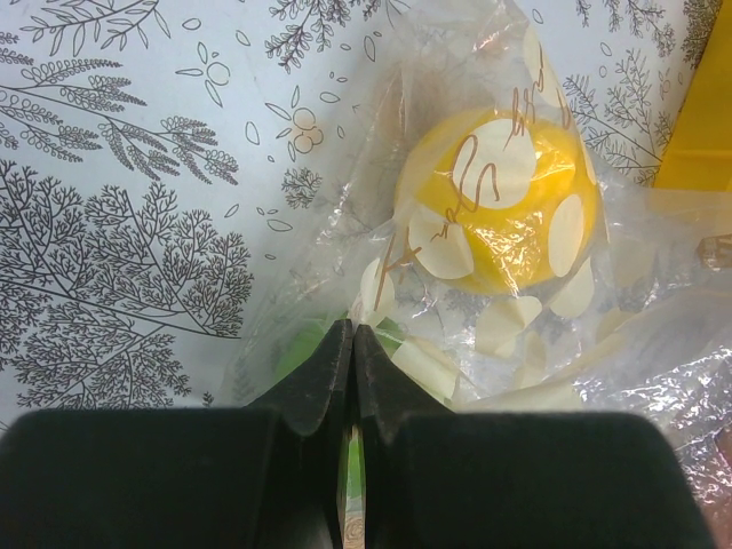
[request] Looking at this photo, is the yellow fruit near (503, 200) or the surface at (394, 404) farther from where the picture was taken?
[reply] That's the yellow fruit near (503, 200).
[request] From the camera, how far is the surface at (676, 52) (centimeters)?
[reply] That's 27 centimeters.
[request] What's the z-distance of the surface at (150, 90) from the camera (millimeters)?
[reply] The surface at (150, 90) sits about 158 millimeters away.
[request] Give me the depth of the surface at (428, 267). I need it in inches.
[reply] About 6 inches.
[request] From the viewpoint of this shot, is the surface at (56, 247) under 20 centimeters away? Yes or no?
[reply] yes
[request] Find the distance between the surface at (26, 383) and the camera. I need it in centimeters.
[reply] I'd estimate 16 centimeters.
